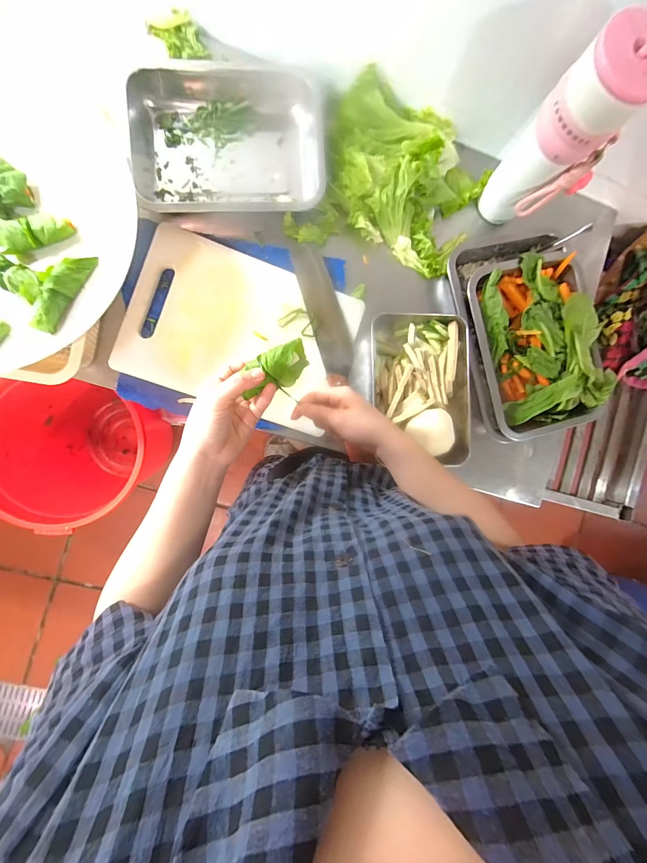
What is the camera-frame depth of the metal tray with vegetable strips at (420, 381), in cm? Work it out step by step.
Edge pixels: (443, 314), (443, 465)
Real size across the line of sight ≈ 22.3 cm
Apparent size = 465 − 314 = 151 px
Focal length ≈ 320 px
Distance = focal length × real size / apparent size = 320 × 22.3 / 151 = 47.3 cm
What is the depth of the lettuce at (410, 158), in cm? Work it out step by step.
Edge pixels: (338, 100), (476, 203)
Real size across the line of sight ≈ 25.3 cm
Apparent size = √((476 − 338)² + (203 − 100)²) = 172 px
Distance = focal length × real size / apparent size = 320 × 25.3 / 172 = 47.1 cm
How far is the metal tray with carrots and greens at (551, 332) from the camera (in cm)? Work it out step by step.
Edge pixels: (520, 256), (569, 419)
Real size across the line of sight ≈ 25.7 cm
Apparent size = √((569 − 520)² + (419 − 256)²) = 170 px
Distance = focal length × real size / apparent size = 320 × 25.7 / 170 = 48.4 cm
